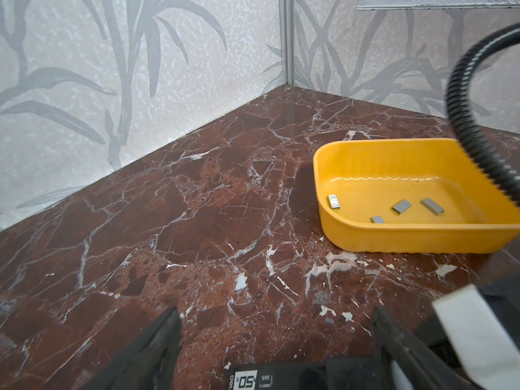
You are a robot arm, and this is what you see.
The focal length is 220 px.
Estimate how much forward motion is left before the fingertips draw level with the yellow tray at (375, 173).
1: 281 millimeters
2: 160 millimeters
1

Where is the yellow tray left-right relative to the gripper fingers, and how far?
1: 172 millimeters to the left
2: 172 millimeters to the right
2

